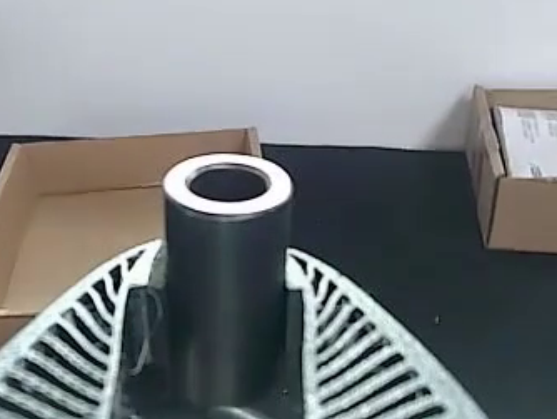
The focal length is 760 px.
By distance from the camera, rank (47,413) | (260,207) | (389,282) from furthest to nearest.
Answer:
(389,282), (260,207), (47,413)

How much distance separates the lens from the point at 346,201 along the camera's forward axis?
500mm

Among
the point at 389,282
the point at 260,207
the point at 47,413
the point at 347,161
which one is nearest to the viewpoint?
the point at 47,413

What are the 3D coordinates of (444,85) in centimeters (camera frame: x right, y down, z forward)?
(11.1, -8.3, 50.8)

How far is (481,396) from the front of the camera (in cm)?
36.9

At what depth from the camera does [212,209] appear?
0.112 m

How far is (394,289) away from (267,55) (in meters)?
0.179

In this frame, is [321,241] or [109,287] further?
[321,241]

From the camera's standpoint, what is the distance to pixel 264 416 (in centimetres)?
35.2

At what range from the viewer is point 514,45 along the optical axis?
0.484 m

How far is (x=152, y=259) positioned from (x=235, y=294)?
0.055ft

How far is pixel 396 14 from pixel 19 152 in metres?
0.252

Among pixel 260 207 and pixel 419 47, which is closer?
pixel 260 207

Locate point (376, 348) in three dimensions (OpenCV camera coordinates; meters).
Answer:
(0.013, 0.018, 0.105)

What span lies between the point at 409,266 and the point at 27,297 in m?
0.216

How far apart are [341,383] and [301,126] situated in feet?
1.455

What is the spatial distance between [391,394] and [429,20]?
0.417m

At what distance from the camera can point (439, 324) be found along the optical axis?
40.7cm

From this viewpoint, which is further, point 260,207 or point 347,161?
point 347,161

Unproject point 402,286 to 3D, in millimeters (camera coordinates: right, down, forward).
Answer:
(69, 42, 432)

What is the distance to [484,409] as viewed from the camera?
14.28 inches

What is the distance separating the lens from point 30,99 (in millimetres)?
534

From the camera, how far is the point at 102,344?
107 millimetres
